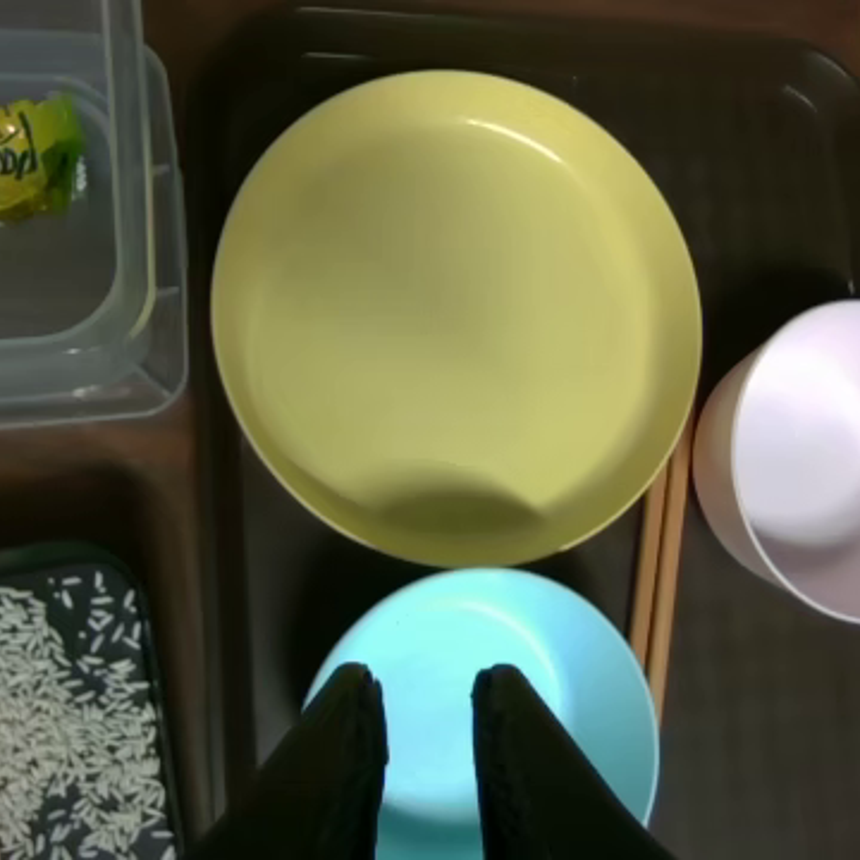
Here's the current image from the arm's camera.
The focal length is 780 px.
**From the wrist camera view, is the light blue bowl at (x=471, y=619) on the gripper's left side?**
Nope

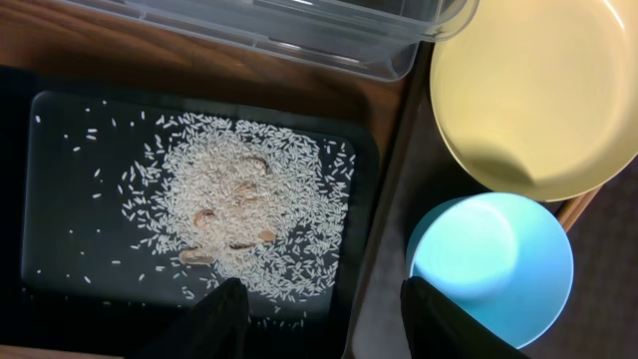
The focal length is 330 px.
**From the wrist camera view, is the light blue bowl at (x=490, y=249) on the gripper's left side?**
Nope

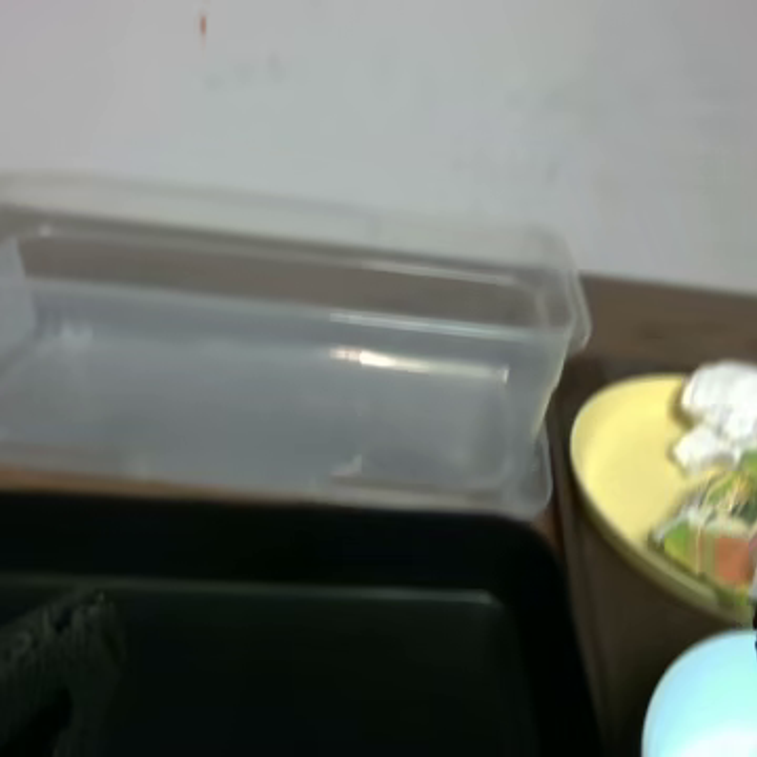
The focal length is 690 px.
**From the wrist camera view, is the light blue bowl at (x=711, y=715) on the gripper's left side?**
Nope

